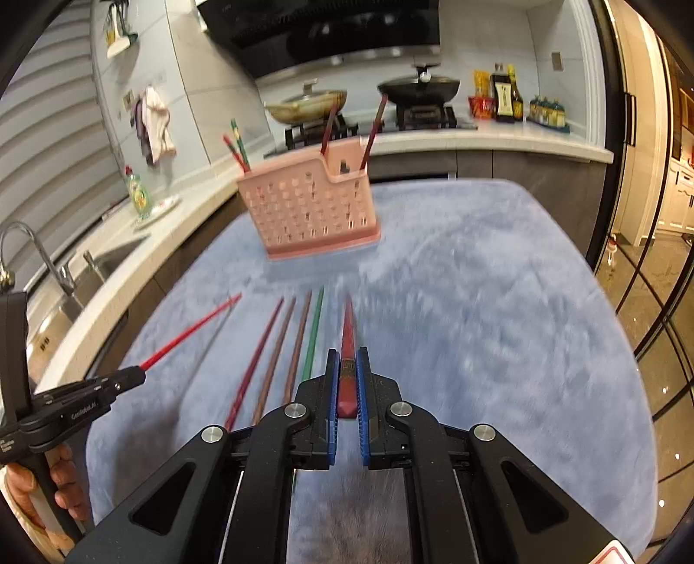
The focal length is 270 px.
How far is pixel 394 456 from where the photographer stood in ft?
0.20

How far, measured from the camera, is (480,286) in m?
0.28

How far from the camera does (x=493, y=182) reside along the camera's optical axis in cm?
48.1

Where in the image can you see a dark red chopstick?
[348,343]

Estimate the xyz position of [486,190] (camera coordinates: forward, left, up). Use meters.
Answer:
(0.455, -0.271, 0.199)

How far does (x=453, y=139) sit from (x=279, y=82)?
0.97 m

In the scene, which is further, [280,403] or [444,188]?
[444,188]

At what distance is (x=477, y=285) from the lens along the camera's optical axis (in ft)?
0.92

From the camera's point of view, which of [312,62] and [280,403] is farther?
[312,62]

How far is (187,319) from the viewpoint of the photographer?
0.36 metres

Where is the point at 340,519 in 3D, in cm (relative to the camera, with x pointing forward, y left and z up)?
(14.2, 0.6, -16.3)

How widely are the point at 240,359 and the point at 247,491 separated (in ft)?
0.85

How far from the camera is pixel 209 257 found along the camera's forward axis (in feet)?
1.63

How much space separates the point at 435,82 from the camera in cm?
66.0

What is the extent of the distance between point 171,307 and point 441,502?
1.587 ft

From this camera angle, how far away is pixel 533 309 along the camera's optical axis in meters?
0.23

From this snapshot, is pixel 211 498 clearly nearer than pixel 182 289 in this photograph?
Yes

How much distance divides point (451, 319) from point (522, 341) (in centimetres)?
7.7
